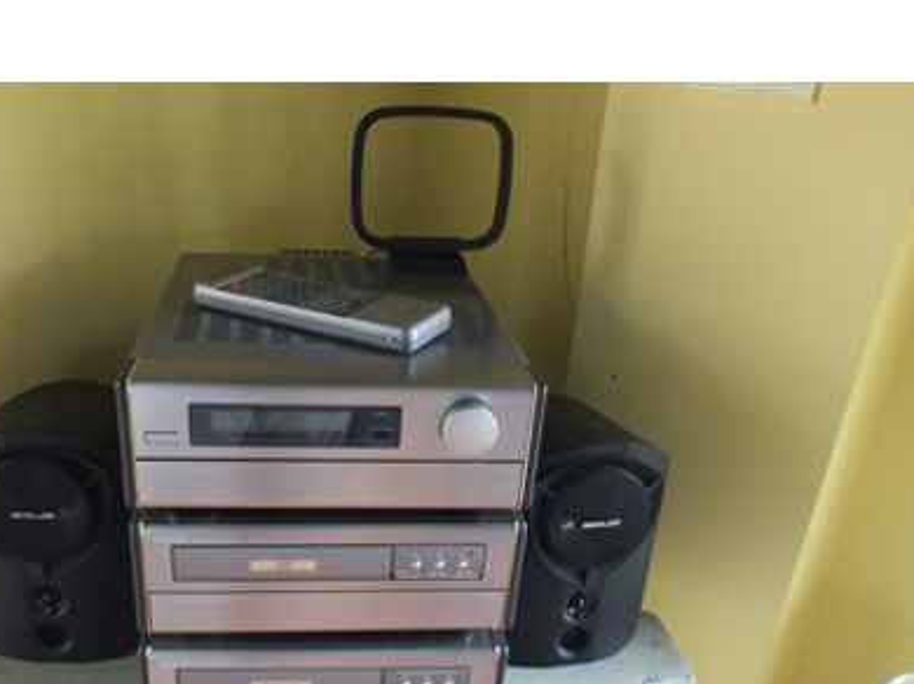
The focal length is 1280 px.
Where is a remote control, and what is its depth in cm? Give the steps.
Pixel: (329, 308)
Edges: (195, 286), (448, 326)
Size in pixels = √((448 - 195)² + (326 - 286)²) = 256 px
Physical size ≈ 17.5 cm
Distance from the camera = focal length · physical size / size in pixels = 1280 · 17.5 / 256 = 87.5 cm
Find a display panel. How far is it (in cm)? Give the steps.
Pixel: (294, 427)
Edges: (191, 425), (399, 427)
Size in pixels = √((399 - 191)² + (427 - 425)²) = 208 px
Physical size ≈ 13.0 cm
Distance from the camera = focal length · physical size / size in pixels = 1280 · 13.0 / 208 = 80.0 cm
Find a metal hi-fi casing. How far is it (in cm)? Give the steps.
Pixel: (326, 406)
Edges: (120, 397), (537, 415)
Size in pixels = √((537 - 120)² + (415 - 397)²) = 417 px
Physical size ≈ 26.2 cm
Distance from the camera = focal length · physical size / size in pixels = 1280 · 26.2 / 417 = 80.4 cm
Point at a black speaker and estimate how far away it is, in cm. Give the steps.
Pixel: (48, 525)
Edges: (38, 387), (57, 659)
Size in pixels = √((57 - 38)² + (659 - 387)²) = 273 px
Physical size ≈ 19.7 cm
Distance from the camera = focal length · physical size / size in pixels = 1280 · 19.7 / 273 = 92.4 cm
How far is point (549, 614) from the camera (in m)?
0.975
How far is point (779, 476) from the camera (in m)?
0.970
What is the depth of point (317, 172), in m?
1.143
